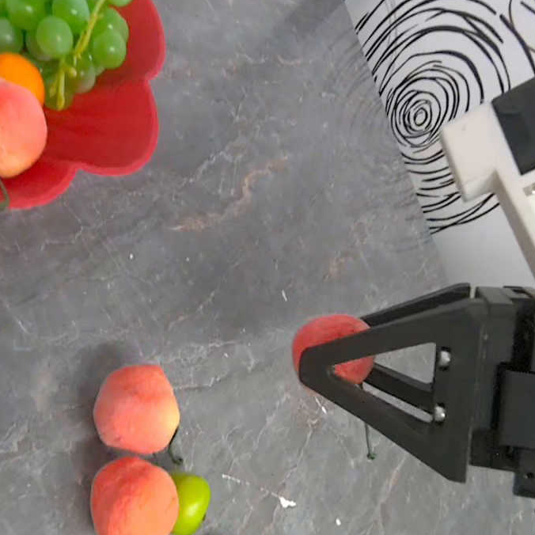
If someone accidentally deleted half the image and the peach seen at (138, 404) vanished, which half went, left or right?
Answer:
left
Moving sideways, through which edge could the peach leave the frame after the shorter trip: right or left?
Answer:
left
